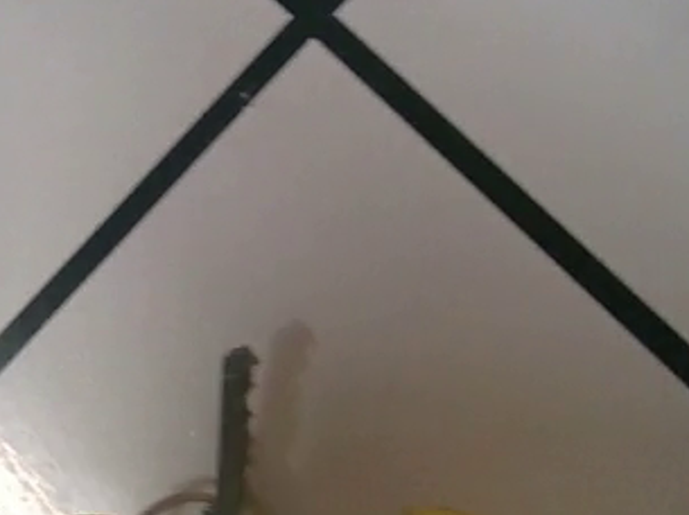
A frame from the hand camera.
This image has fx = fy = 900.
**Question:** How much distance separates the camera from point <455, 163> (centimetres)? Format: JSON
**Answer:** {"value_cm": 11.5}

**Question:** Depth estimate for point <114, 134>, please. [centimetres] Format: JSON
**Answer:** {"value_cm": 11.8}

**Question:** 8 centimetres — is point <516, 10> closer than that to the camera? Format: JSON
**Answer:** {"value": false}

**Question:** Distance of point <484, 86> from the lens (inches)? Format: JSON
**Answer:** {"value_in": 4.5}

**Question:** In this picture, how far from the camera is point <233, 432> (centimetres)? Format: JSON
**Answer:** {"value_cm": 11.8}

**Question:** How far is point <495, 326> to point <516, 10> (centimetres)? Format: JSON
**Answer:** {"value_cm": 4.0}

